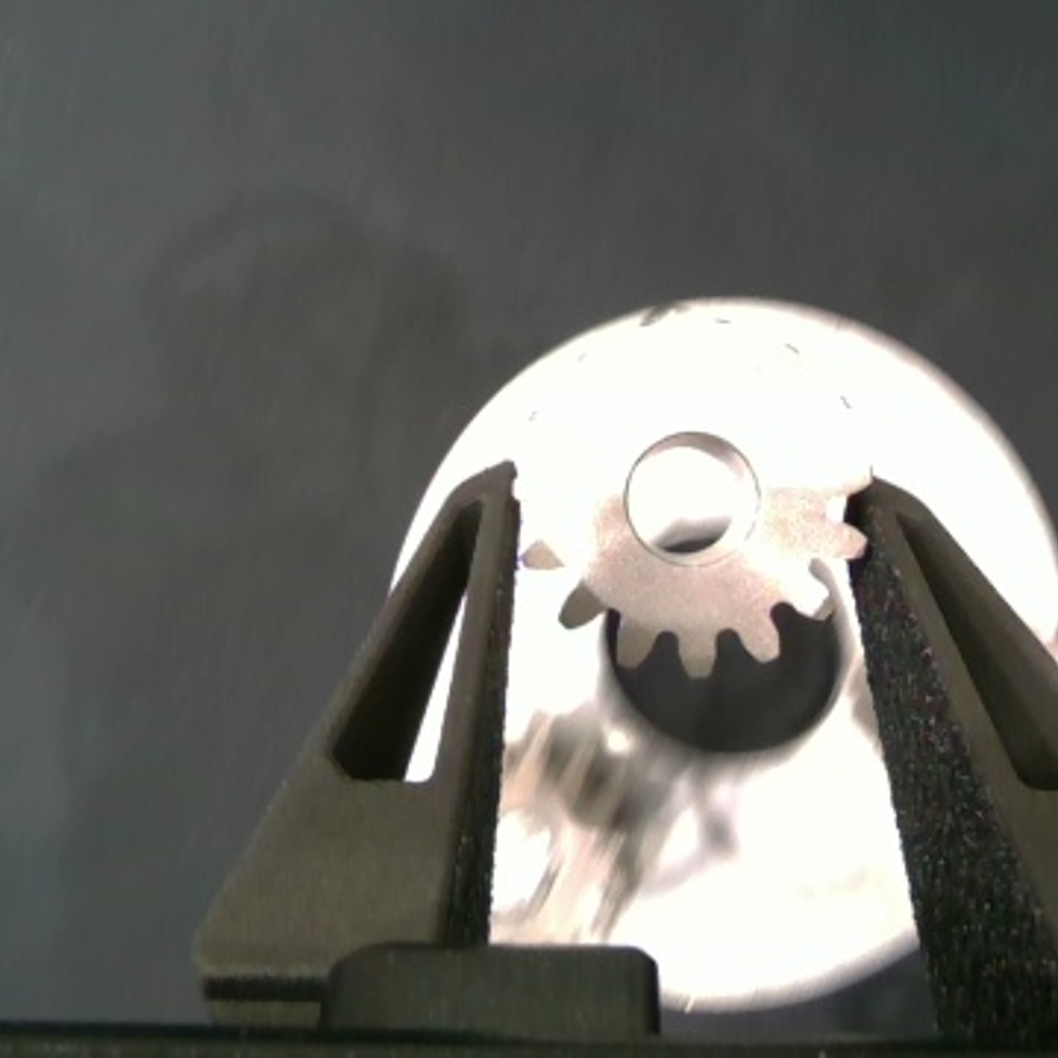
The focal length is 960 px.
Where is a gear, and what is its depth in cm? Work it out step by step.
Position in the image: (671, 427)
Edge pixels: (620, 623), (774, 342)
Size in the image = √((774 - 620)² + (623 - 342)²) = 320 px
True size ≈ 3.7 cm
Distance = focal length × true size / size in the image = 960 × 3.7 / 320 = 11.1 cm
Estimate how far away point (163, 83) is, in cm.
21.8
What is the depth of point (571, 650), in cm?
19.3
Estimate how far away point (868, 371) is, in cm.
19.2
